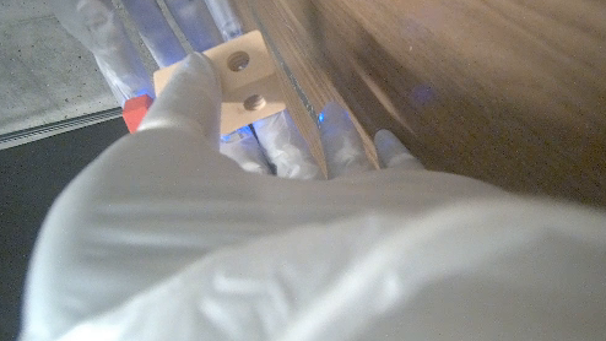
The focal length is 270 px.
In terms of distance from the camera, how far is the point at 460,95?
0.422ft

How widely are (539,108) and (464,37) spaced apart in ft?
0.134

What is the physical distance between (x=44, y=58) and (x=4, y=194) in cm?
30.0

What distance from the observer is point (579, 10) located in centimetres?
8.1

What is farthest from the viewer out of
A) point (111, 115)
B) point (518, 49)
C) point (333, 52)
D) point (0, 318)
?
point (111, 115)

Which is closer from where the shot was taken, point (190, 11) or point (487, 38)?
point (487, 38)

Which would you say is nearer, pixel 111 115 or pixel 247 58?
pixel 247 58

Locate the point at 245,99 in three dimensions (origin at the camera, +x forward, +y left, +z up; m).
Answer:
(0.126, 0.027, 0.030)

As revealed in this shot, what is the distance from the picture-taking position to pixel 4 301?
19.94 inches

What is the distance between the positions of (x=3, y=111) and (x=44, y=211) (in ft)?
0.931

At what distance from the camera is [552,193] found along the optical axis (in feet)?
0.341

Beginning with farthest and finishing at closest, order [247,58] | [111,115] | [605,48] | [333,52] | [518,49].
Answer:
[111,115]
[333,52]
[247,58]
[518,49]
[605,48]

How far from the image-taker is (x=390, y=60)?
169 mm

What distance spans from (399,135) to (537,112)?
86 millimetres

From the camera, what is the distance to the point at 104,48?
143 mm

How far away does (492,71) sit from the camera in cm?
11.1

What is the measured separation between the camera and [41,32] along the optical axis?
58.3 centimetres

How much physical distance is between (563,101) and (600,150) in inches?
0.69

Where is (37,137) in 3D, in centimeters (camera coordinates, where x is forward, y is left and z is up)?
(70.7, 69.6, 7.9)

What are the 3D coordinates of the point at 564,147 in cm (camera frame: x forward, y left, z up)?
(9.5, -9.1, 0.7)

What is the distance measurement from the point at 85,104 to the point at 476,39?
0.910 metres

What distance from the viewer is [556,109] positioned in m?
0.094

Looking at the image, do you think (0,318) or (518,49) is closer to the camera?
(518,49)
